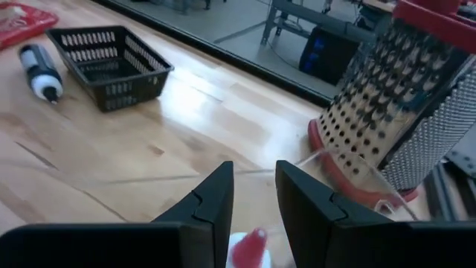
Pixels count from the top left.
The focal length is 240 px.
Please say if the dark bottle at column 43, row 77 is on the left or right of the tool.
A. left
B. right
A. left
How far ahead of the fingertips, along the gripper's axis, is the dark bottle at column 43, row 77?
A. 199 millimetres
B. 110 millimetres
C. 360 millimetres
A. 199 millimetres
